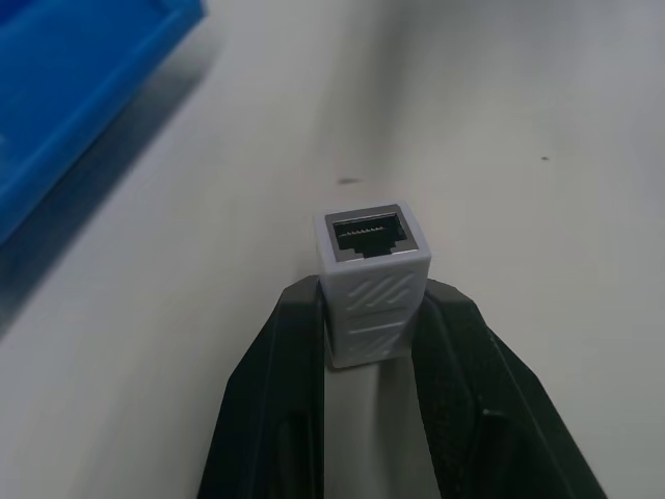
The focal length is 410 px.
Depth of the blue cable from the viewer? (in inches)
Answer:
not found
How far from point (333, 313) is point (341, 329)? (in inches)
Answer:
0.2
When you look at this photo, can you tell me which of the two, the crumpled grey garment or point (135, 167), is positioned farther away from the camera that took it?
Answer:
no crumpled grey garment visible
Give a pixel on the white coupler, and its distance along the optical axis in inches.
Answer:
(374, 276), 3.1 inches
